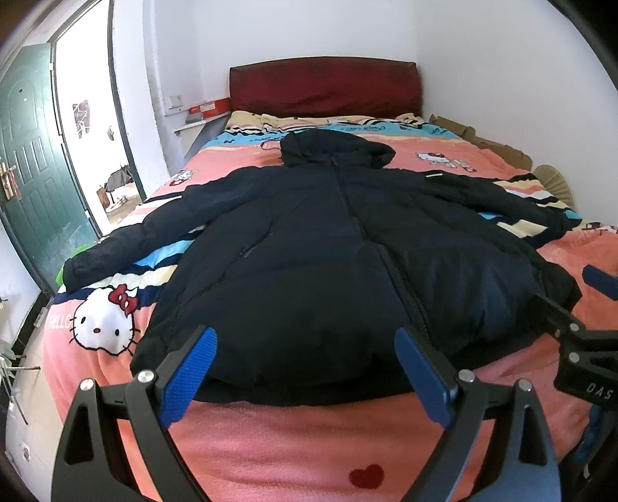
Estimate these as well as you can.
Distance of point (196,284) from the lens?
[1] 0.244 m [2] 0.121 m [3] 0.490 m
[1]
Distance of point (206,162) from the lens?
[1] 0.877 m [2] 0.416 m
[1]
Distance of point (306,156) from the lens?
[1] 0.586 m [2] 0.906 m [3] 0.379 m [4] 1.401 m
[1]
